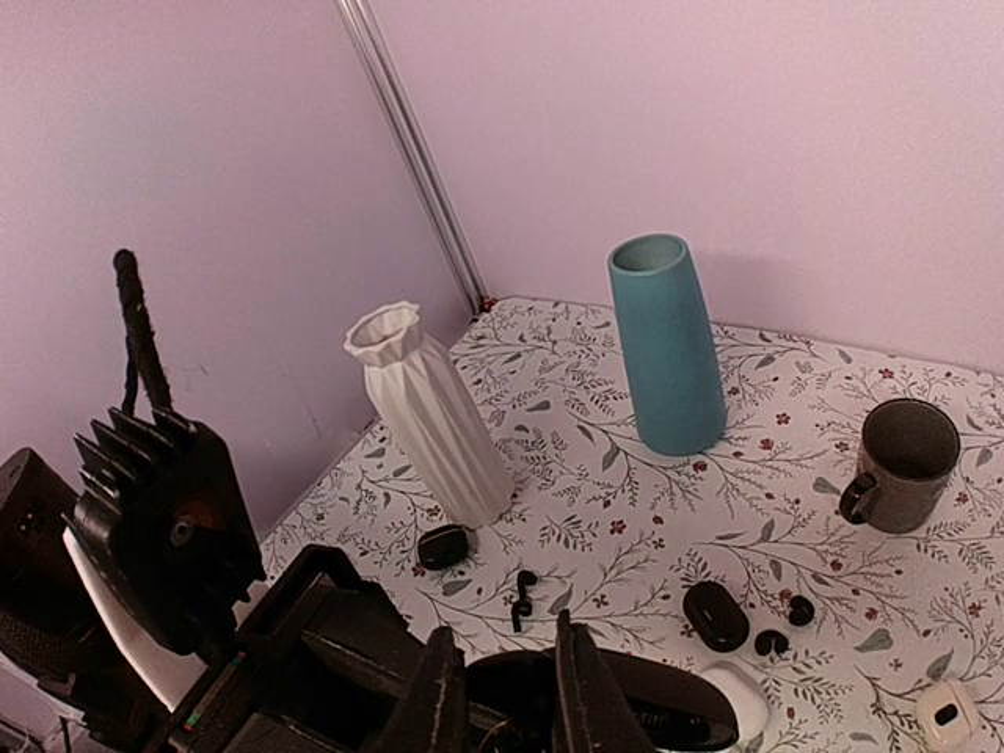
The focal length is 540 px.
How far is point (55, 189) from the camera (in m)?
0.418
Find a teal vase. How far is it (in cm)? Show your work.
Location: (675, 380)
Opposite edges: (622, 353), (710, 337)
Apparent span = sqrt((710 - 622)^2 + (353 - 337)^2) = 89 px
True span ≈ 8.2 cm
Distance from the camera = focal length * true span / apparent span = 540 * 8.2 / 89 = 49.8 cm
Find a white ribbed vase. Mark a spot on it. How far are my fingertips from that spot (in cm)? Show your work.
Where the fingertips would meet: pixel (510, 647), depth ≈ 9.3 cm
White ribbed vase: pixel (419, 396), depth ≈ 44.2 cm
Forward = object depth - fingertip depth = 44.2 - 9.3 = 34.9 cm
Right of the fingertips ≈ -7.1 cm
Down from the fingertips ≈ -3.3 cm
Total distance = sqrt(forward^2 + right^2 + down^2) = sqrt(34.9^2 + (-7.1)^2 + (-3.3)^2) = 35.8 cm
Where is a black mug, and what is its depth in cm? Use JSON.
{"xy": [912, 446], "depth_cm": 37.8}
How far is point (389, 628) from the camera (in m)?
0.135
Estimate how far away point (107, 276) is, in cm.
49.1
